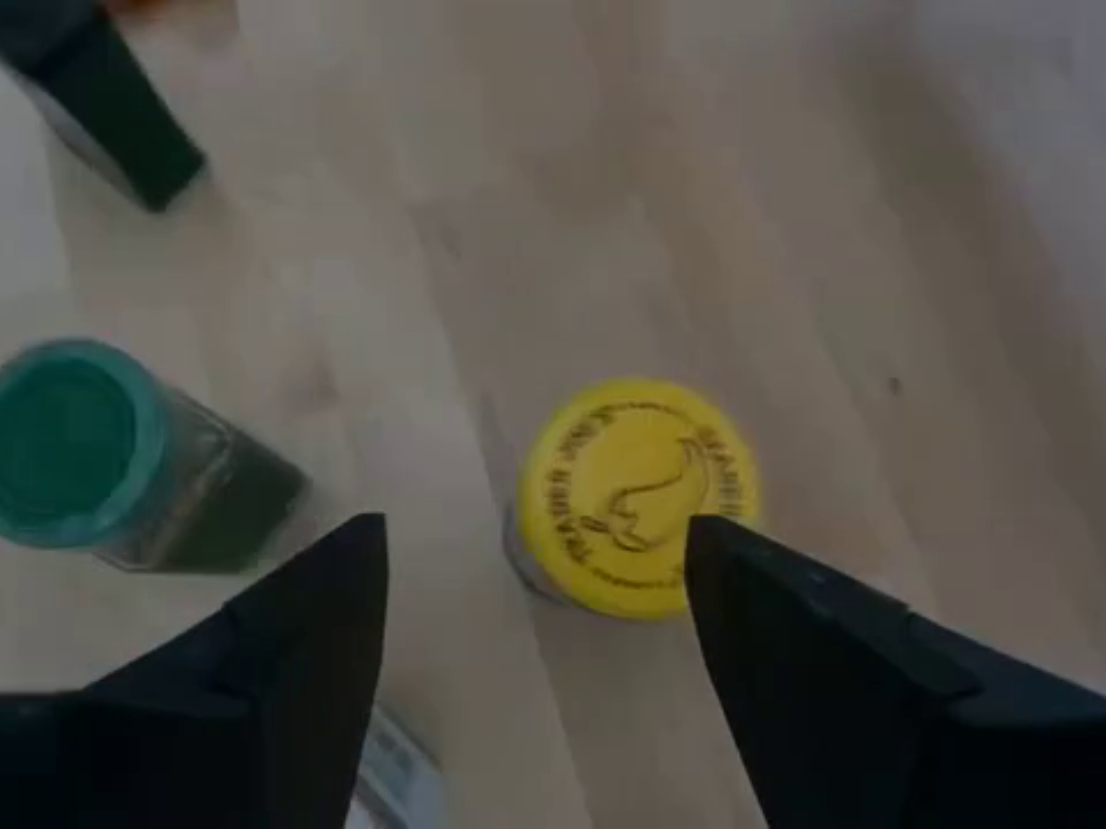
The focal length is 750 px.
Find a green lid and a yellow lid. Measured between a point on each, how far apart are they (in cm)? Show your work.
Green lid: pixel (70, 445), depth ≈ 15.1 cm
Yellow lid: pixel (637, 498), depth ≈ 14.4 cm
Offset in the image plane ≈ 11.4 cm
Depth offset = 15.1 - 14.4 = 0.7 cm
Total distance = √(offset in the image plane² + depth offset²) = √(11.4² + 0.7²) = 11.4 cm
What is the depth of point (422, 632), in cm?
24.6
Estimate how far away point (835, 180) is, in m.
0.278
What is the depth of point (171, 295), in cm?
27.3
